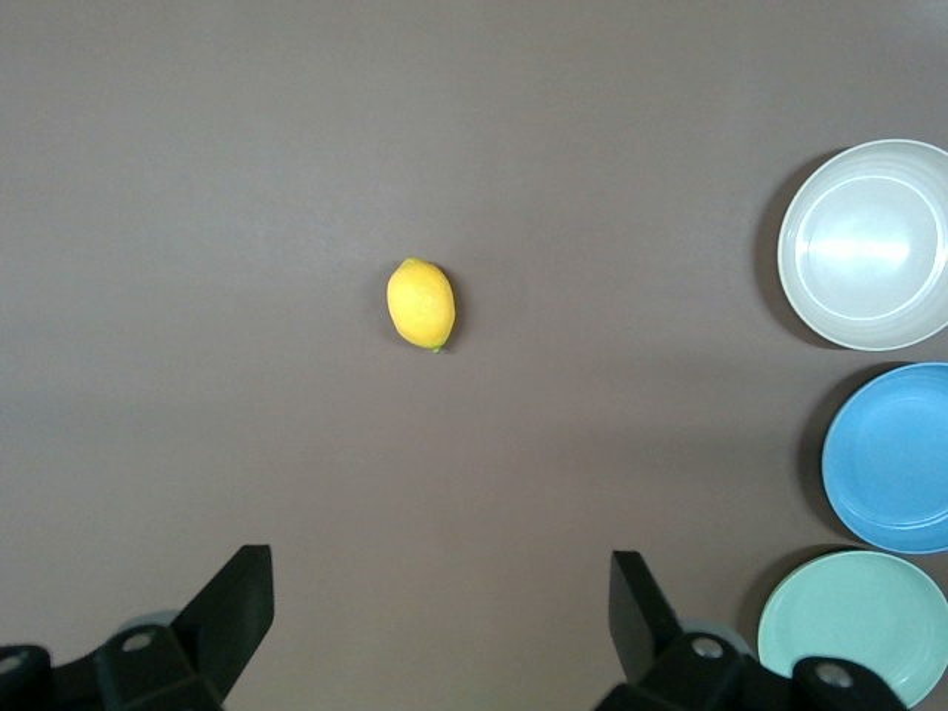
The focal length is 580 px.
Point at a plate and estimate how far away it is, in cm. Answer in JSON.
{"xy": [886, 437], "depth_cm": 58.1}
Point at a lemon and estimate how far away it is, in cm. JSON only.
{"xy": [419, 288], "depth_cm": 53.8}
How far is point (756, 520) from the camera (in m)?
0.61
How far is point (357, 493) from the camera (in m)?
0.62
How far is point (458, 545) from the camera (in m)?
0.62
